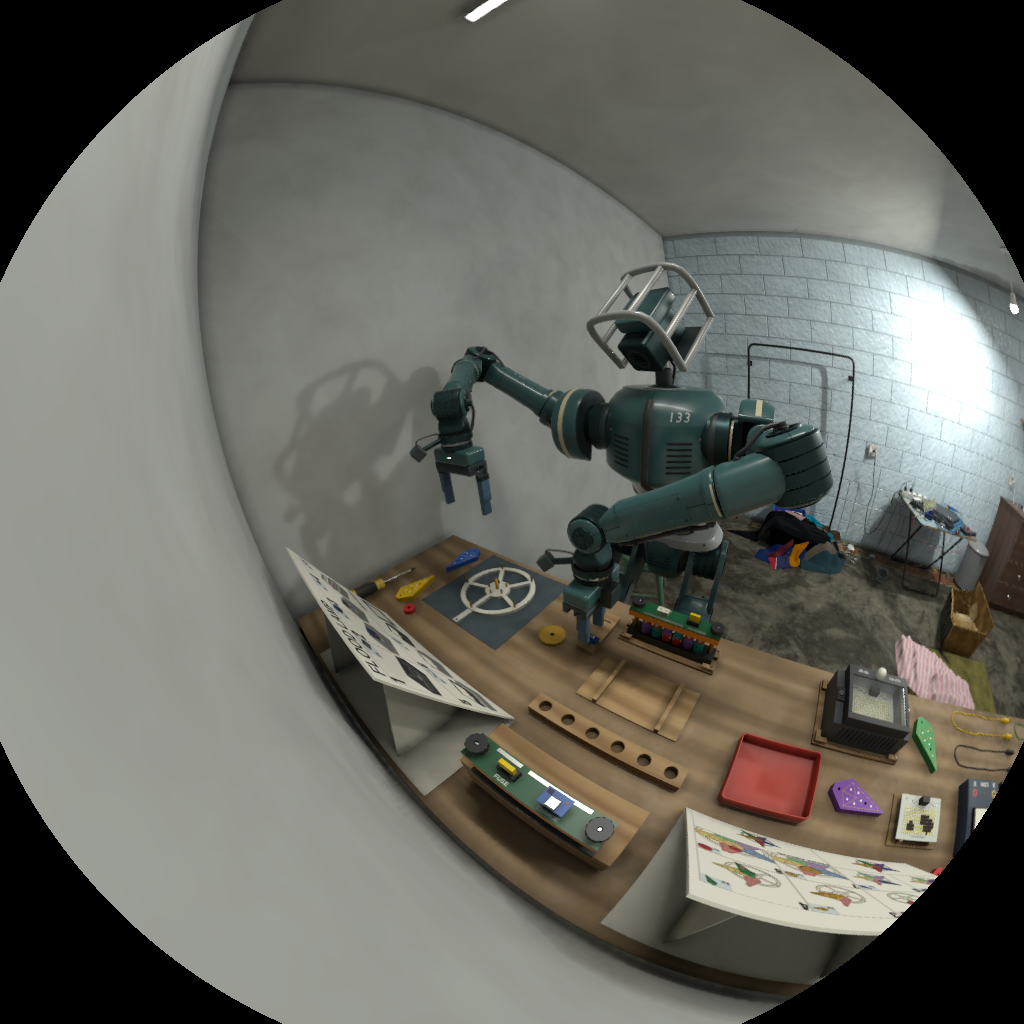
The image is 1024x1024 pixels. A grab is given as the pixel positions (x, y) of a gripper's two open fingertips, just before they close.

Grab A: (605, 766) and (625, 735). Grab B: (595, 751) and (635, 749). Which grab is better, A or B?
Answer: A

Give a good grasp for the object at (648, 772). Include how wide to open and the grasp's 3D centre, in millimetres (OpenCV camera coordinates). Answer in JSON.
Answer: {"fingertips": [[576, 756], [625, 730]], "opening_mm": 86, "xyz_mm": [134, 344, 409]}

